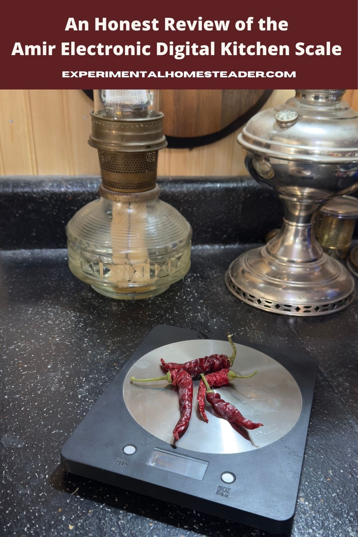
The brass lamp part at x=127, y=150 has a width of 8.0 centimeters.
